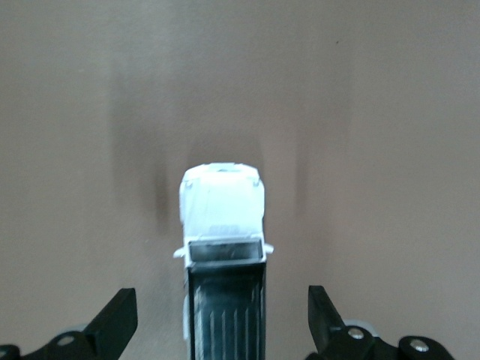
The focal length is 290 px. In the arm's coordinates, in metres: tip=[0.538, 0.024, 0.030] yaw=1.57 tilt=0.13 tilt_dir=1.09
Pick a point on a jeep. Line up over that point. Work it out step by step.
Jeep: pixel (223, 226)
Going straight down, the gripper lands at: (224, 293)
Error right in the picture ≈ 0.001 m
Error up in the picture ≈ 0.035 m
Picture right, in the arm's axes = (cos(yaw), sin(yaw)) = (cos(1.57), sin(1.57)) = (0.001, 1.000)
Picture up, in the arm's axes = (-sin(yaw), cos(yaw)) = (-1.000, 0.001)
Move = error right × picture right + error up × picture up = 0.001 × (0.001, 1.000) + 0.035 × (-1.000, 0.001) = (-0.035, 0.001) m
Goal = tip + move = (0.538, 0.024) + (-0.035, 0.001) = (0.503, 0.025) m
Length of the move = √((-0.035)² + 0.001²) = 0.035 m
Lined up before the move (within 0.02 m)? 0.035 ≥ 0.02, so no
